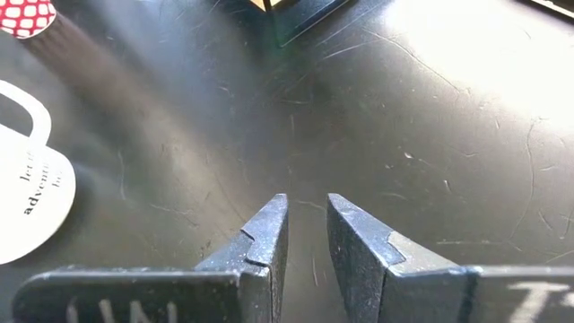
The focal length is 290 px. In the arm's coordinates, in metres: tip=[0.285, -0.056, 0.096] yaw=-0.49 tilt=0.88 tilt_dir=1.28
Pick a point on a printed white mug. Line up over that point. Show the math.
Printed white mug: at (37, 170)
Going straight down, the gripper lands at: (335, 259)
Error right in the picture ≈ -0.211 m
Error up in the picture ≈ 0.060 m
Picture right, in the arm's axes = (cos(yaw), sin(yaw)) = (cos(-0.49), sin(-0.49)) = (0.882, -0.471)
Picture up, in the arm's axes = (-sin(yaw), cos(yaw)) = (0.471, 0.882)
Move = error right * picture right + error up * picture up = -0.211 * (0.882, -0.471) + 0.060 * (0.471, 0.882) = (-0.158, 0.152) m
Target = tip + move = (0.285, -0.056) + (-0.158, 0.152) = (0.127, 0.096) m
Length of the move = sqrt((-0.158)^2 + 0.152^2) = 0.219 m
Already lined up (within 0.02 m)? 0.219 >= 0.02, so no
